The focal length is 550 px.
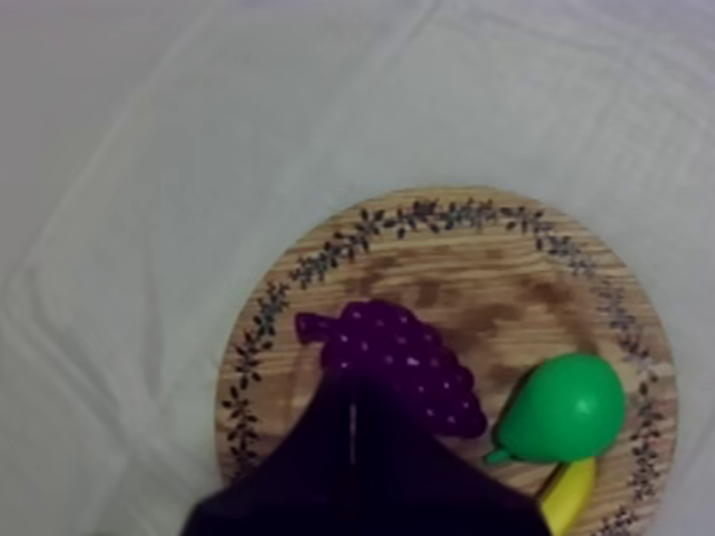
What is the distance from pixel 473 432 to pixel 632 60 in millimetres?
326

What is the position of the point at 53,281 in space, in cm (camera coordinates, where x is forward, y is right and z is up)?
(45.1, -27.8, -1.2)

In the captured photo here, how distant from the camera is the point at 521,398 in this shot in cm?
32.5

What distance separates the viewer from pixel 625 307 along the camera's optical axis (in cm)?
34.7

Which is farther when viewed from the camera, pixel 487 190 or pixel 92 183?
pixel 92 183

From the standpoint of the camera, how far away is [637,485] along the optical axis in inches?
12.53

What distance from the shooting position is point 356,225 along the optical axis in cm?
39.6

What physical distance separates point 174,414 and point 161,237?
14.6cm

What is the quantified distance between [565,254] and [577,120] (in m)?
0.113

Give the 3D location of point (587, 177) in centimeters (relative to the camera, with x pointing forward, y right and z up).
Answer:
(38.3, 17.2, 6.8)

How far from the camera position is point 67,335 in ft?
1.426

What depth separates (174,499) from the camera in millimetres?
384

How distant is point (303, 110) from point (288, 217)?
0.094m

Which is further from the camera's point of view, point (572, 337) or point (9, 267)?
point (9, 267)

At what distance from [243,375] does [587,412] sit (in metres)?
0.236

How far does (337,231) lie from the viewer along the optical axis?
1.306ft

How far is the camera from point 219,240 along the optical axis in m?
0.428

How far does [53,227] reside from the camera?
0.466 metres

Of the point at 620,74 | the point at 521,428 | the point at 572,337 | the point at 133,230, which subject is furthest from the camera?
the point at 133,230

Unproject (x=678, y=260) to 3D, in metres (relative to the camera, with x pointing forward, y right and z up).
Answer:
(0.355, 0.235, 0.006)

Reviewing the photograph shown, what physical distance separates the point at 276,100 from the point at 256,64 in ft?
0.152

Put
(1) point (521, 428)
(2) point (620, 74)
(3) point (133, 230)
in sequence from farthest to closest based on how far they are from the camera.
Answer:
1. (3) point (133, 230)
2. (2) point (620, 74)
3. (1) point (521, 428)

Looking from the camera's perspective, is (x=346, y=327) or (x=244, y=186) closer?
(x=346, y=327)
